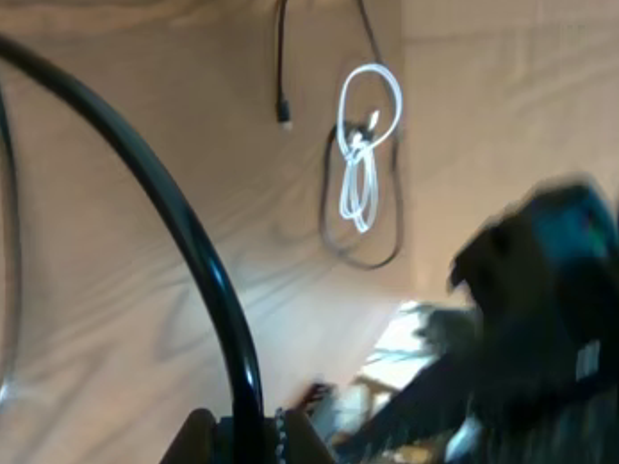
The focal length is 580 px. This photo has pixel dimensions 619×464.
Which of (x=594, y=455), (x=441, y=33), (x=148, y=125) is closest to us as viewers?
(x=594, y=455)

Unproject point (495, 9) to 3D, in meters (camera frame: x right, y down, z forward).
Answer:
(0.233, -0.282, 0.762)

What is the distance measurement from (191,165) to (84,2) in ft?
0.44

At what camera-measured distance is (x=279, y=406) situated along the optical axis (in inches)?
22.41

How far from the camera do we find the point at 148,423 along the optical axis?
0.39 metres

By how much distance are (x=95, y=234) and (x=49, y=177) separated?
48 mm

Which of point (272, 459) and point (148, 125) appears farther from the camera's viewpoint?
point (148, 125)

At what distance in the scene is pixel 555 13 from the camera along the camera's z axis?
0.74 meters

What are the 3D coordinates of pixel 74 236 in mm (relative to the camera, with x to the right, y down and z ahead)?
(-136, 3, 323)

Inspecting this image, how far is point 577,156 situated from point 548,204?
691mm

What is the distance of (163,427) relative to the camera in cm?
40.7

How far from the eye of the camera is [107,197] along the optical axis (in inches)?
13.60

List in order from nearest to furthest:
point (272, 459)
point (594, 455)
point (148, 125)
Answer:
point (272, 459)
point (594, 455)
point (148, 125)

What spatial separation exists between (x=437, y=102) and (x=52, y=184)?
63.4 centimetres

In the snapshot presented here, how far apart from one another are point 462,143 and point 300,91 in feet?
1.16

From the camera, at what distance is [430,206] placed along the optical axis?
2.919 ft

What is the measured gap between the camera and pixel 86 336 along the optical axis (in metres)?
0.34

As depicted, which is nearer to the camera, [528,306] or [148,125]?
[528,306]

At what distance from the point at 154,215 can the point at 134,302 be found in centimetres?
6.0

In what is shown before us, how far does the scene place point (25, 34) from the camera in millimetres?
285

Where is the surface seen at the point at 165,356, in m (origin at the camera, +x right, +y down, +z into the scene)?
(-0.103, 0.088, 0.404)

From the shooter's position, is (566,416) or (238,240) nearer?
(566,416)

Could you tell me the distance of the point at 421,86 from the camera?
833mm
